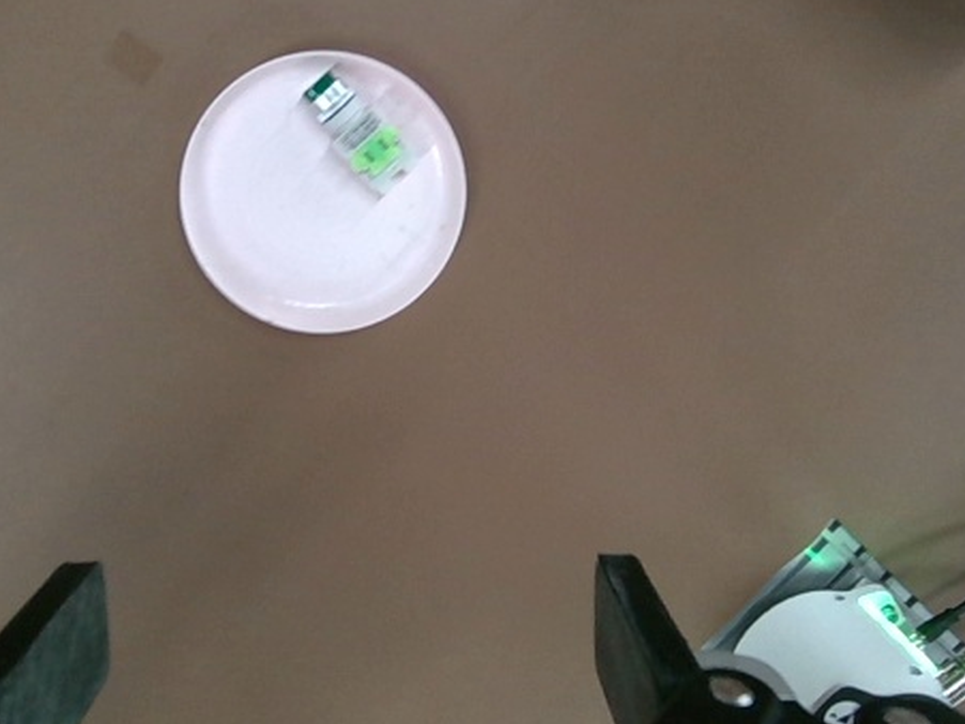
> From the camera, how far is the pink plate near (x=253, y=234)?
around 55.2 cm
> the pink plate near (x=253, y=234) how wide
around 18.6 cm
